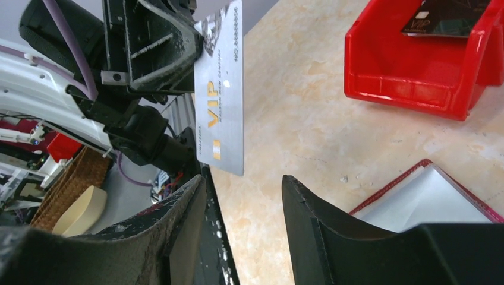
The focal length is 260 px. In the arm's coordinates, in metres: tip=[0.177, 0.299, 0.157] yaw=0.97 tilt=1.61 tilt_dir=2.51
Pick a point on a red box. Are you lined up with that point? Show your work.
Red box: pixel (410, 89)
Where the gripper would land if lowered vertically: (245, 179)
Error right in the picture: about 0.110 m
Error up in the picture: about 0.107 m
Picture right, in the arm's axes = (cos(yaw), sin(yaw)) = (cos(0.97), sin(0.97)) = (0.565, 0.825)
Picture up, in the arm's axes = (-sin(yaw), cos(yaw)) = (-0.825, 0.565)
Move = error right * picture right + error up * picture up = 0.110 * (0.565, 0.825) + 0.107 * (-0.825, 0.565) = (-0.026, 0.151) m
New position = tip + move = (0.177, 0.299) + (-0.026, 0.151) = (0.151, 0.450) m
Length of the move = sqrt((-0.026)^2 + 0.151^2) = 0.153 m
Lined up (within 0.02 m)? 0.153 >= 0.02, so no
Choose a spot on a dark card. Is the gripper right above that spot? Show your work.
Dark card: pixel (446, 18)
Where the gripper would land if lowered vertically: (245, 179)
Error right in the picture: about 0.175 m
Error up in the picture: about 0.188 m
Picture right, in the arm's axes = (cos(yaw), sin(yaw)) = (cos(0.97), sin(0.97)) = (0.565, 0.825)
Picture up, in the arm's axes = (-sin(yaw), cos(yaw)) = (-0.825, 0.565)
Move = error right * picture right + error up * picture up = 0.175 * (0.565, 0.825) + 0.188 * (-0.825, 0.565) = (-0.056, 0.251) m
New position = tip + move = (0.177, 0.299) + (-0.056, 0.251) = (0.121, 0.550) m
Length of the move = sqrt((-0.056)^2 + 0.251^2) = 0.257 m
Lined up (within 0.02 m)? 0.257 >= 0.02, so no
